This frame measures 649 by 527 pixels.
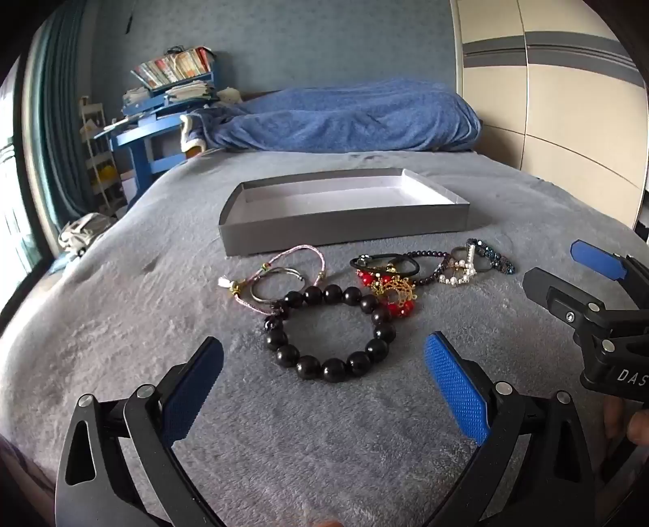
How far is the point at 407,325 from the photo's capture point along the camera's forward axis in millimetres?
162

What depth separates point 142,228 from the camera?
0.317m

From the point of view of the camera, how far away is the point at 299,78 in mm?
1393

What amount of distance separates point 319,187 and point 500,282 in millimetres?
311

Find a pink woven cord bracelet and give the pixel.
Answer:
[298, 260]

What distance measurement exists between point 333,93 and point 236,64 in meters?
0.897

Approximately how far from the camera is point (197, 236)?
294mm

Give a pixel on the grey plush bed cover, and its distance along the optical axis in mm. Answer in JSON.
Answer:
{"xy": [122, 324], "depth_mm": 159}

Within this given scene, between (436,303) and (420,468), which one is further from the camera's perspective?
(436,303)

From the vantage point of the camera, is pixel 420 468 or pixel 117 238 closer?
pixel 420 468

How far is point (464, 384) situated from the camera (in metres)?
0.065

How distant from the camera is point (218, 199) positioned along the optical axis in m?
0.422

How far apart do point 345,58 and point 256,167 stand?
1448 mm

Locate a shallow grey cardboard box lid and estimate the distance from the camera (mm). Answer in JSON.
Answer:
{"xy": [345, 229], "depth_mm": 248}

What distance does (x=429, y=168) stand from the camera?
0.620m

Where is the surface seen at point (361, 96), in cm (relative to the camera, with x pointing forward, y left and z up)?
(103.2, -18.4, 86.1)

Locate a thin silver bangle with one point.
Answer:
(276, 286)

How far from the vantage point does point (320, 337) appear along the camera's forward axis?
0.160 metres

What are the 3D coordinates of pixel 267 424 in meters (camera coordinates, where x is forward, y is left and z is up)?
(0.107, 0.029, -0.080)

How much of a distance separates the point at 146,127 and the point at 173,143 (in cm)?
48.0

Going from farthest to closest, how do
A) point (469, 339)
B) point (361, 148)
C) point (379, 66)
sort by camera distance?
point (379, 66) > point (361, 148) > point (469, 339)
